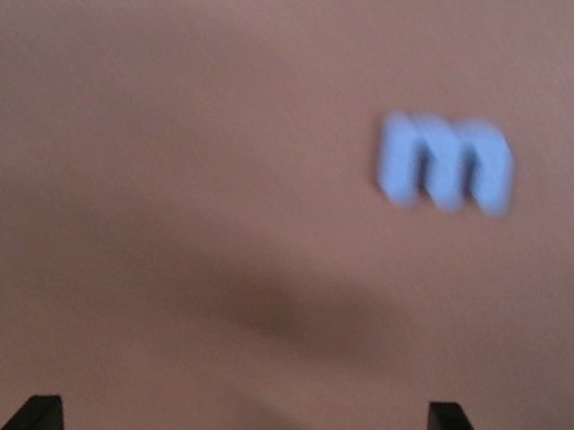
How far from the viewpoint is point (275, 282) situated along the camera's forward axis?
0.205 m

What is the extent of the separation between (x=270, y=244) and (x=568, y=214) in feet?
0.306

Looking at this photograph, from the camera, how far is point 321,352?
20.7 cm

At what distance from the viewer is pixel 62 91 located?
0.200 m

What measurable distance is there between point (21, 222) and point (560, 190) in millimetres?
176

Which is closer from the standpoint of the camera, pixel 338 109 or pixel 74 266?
pixel 338 109

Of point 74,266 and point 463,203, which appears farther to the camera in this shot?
point 74,266

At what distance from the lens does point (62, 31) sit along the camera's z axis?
0.644 feet

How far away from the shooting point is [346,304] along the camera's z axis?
203mm

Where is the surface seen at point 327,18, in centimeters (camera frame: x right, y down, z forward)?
(1.2, -6.0, 18.6)

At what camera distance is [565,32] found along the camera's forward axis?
0.589 feet

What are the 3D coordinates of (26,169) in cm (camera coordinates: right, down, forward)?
(-8.8, -1.5, 20.7)

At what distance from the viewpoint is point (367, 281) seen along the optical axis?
0.659ft

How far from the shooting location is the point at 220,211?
0.663 ft

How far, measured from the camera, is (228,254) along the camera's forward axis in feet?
0.671

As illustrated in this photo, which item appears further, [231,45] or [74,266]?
[74,266]

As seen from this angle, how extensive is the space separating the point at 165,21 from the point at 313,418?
0.140 meters

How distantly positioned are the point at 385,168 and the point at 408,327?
0.176 feet

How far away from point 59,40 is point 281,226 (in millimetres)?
94

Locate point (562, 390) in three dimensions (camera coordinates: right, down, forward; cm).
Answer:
(8.9, 5.7, 20.0)

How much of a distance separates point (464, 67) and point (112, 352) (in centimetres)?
15.1
